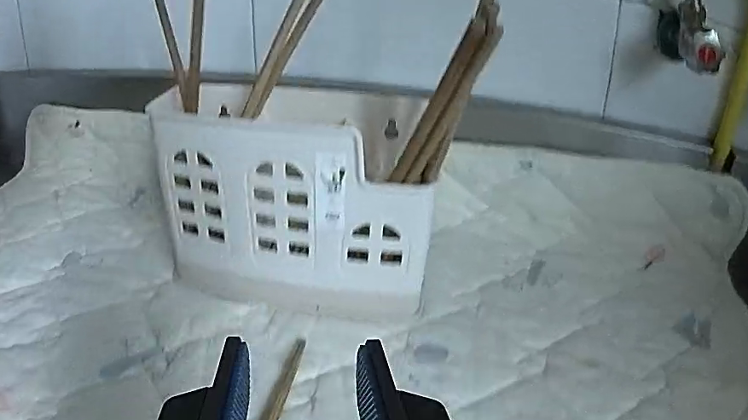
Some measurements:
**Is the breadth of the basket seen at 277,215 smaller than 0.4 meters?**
Yes.

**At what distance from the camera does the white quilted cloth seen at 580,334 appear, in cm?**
33.5 centimeters or so.

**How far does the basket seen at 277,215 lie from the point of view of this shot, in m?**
Depth: 0.341 meters.

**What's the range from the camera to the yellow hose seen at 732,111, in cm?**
It's 33.2 centimeters away.

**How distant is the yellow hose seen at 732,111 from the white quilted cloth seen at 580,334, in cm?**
I get 24.9 centimeters.

